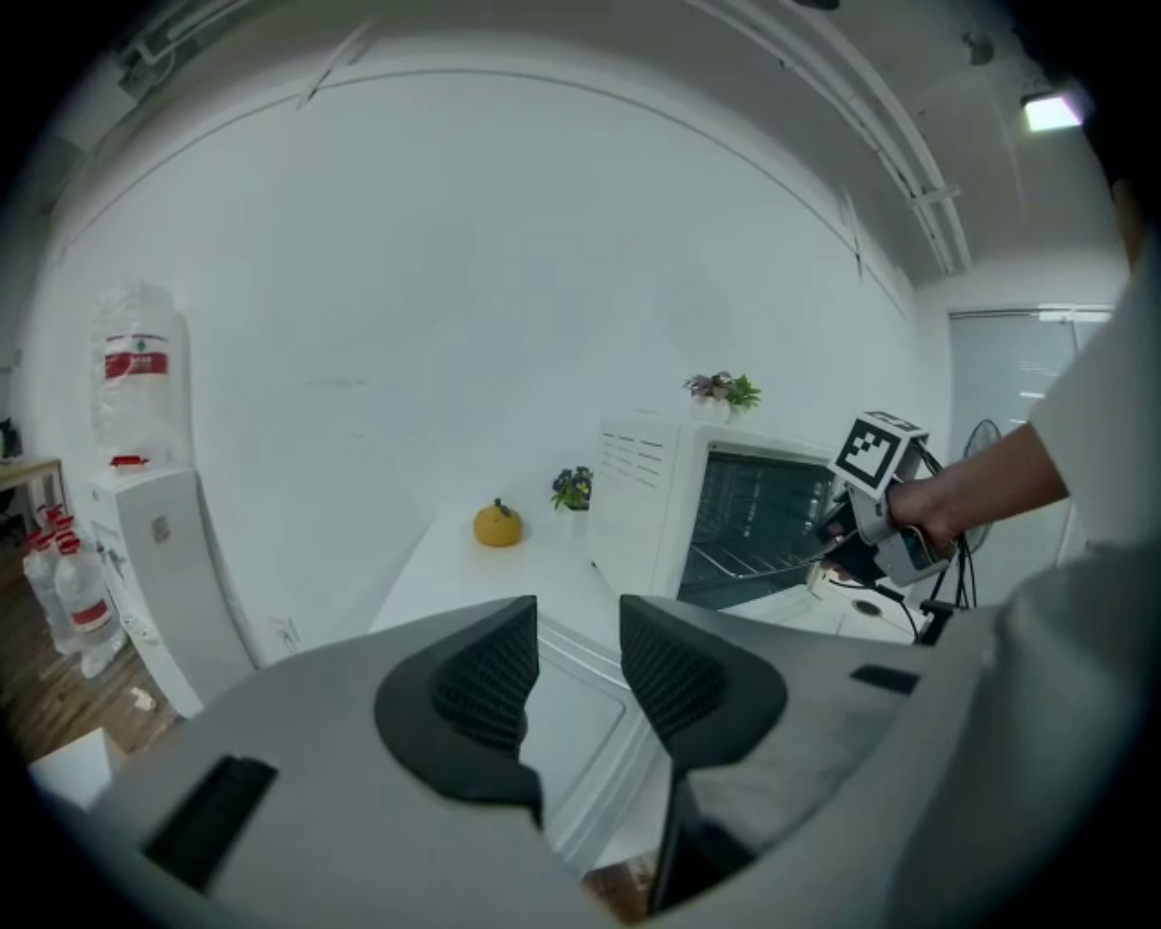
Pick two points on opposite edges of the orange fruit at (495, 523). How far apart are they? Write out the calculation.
Actual span ≈ 9.4 cm
Edges: (474, 523), (521, 523)
Span in pixels = 521 − 474 = 47 px
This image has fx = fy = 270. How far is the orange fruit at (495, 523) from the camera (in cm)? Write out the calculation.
Distance = focal length × actual span ÷ span in pixels = 270 × 9.4 ÷ 47 = 54.0 cm
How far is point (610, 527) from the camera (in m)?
0.406
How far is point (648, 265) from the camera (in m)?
0.623
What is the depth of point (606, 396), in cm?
64.7
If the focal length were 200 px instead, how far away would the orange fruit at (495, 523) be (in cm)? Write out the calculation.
Distance = focal length × actual span ÷ span in pixels = 200 × 9.4 ÷ 47 = 40.0 cm
